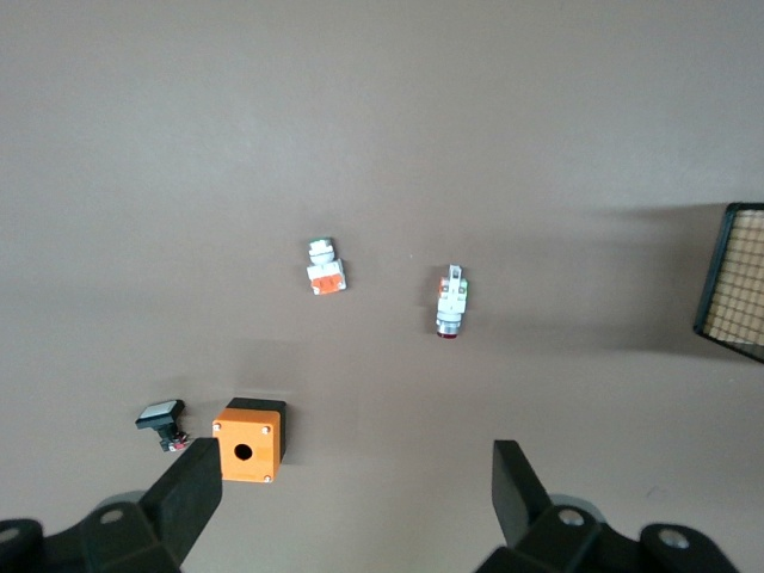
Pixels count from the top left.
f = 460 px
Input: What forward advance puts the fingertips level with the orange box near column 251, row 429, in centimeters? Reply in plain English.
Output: About 36.4 cm.
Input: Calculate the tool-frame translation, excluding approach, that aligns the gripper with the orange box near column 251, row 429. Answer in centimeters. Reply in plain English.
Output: Move the gripper 14.7 cm left and 13.1 cm down.
